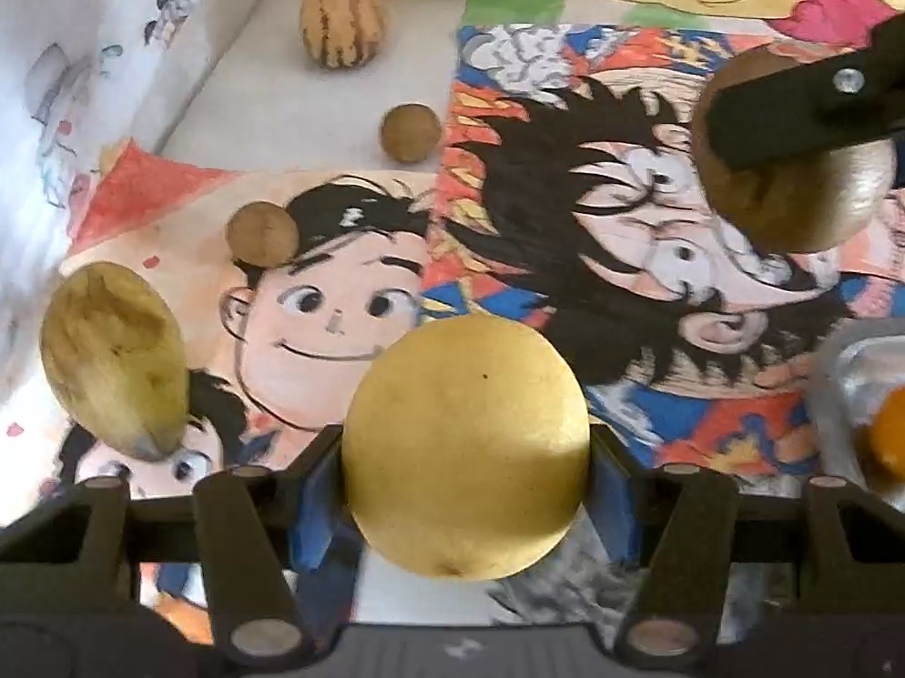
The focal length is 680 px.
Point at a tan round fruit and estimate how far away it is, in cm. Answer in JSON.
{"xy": [800, 207], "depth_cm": 14.3}
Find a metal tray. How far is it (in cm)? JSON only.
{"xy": [876, 354], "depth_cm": 22.5}
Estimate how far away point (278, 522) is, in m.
0.10
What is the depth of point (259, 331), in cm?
24.7
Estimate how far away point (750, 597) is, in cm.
17.6
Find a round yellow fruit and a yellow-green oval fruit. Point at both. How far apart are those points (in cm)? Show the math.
Round yellow fruit: at (466, 432), depth ≈ 11.9 cm
Yellow-green oval fruit: at (112, 350), depth ≈ 18.9 cm
Offset across the image ≈ 11.0 cm
Depth offset = 18.9 − 11.9 = 7.0 cm
Distance = √(offset across the image² + depth offset²) = √(11.0² + 7.0²) = 13.0 cm
